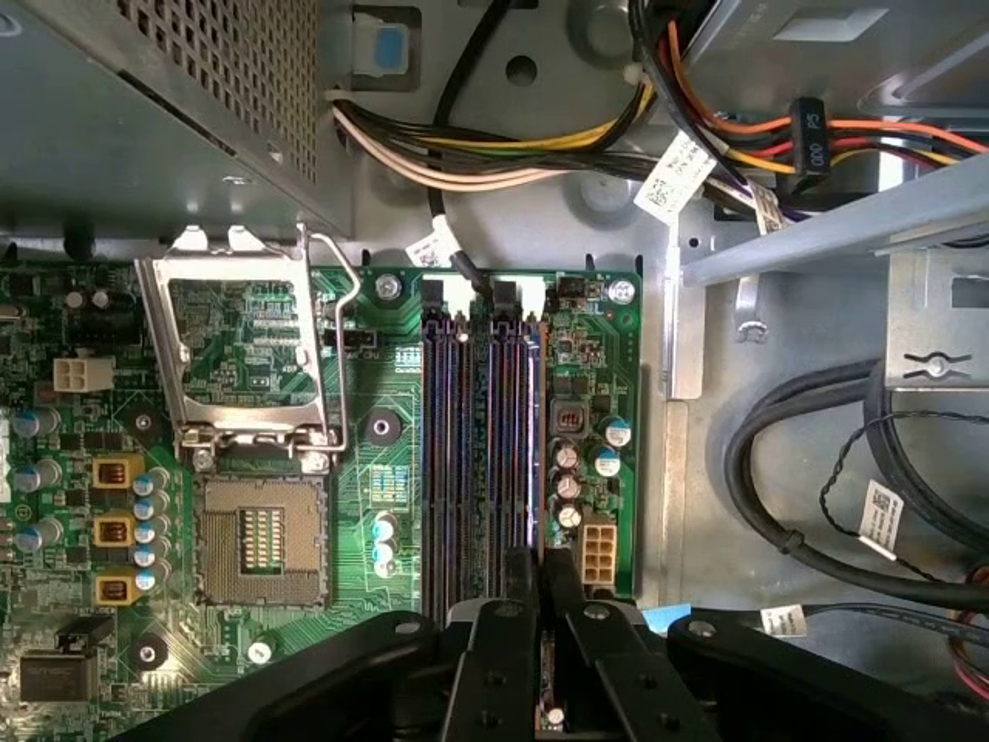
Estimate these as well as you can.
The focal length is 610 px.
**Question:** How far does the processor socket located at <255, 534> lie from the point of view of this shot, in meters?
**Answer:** about 0.192 meters

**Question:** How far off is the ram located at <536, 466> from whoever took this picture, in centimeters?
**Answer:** about 18.0 centimeters

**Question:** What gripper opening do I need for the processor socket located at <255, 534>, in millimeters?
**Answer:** about 40 millimeters

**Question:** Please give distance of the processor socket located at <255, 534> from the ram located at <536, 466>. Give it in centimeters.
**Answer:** about 9.2 centimeters

